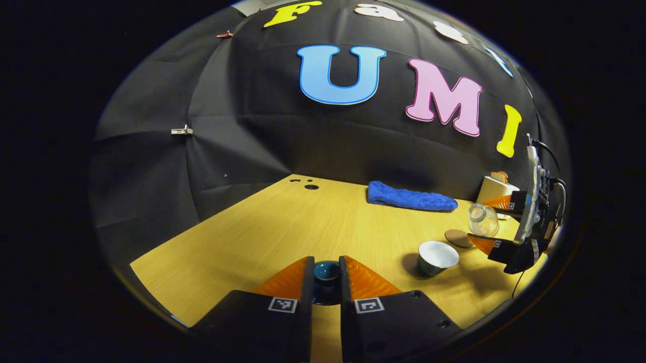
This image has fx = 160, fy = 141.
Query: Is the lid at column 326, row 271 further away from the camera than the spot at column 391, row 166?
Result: No
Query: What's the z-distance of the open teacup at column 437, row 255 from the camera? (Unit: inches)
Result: 7.6 in
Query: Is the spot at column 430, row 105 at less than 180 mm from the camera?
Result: No
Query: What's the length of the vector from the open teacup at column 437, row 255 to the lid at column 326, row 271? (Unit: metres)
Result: 0.217 m
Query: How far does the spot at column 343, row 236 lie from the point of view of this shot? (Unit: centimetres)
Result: 31.1 cm
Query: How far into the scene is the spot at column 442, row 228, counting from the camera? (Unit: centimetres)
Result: 34.1 cm
